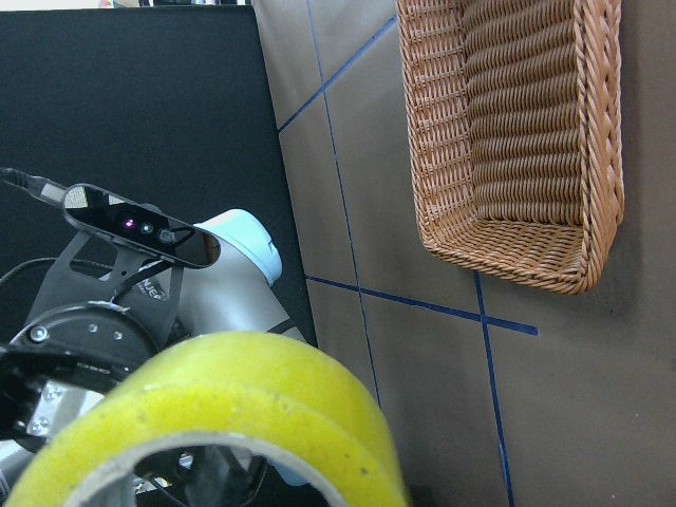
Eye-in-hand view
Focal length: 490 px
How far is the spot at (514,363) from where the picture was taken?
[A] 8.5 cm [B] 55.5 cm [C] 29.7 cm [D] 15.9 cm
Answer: [B]
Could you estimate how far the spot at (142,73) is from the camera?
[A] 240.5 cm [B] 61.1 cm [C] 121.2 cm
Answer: [C]
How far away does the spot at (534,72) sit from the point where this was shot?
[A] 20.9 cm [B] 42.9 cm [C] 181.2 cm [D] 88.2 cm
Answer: [B]
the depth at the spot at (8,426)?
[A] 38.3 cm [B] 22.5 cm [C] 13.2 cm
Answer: [B]
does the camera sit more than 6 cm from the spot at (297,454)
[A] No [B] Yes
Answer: [B]
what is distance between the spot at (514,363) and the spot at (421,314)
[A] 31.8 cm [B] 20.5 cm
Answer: [B]
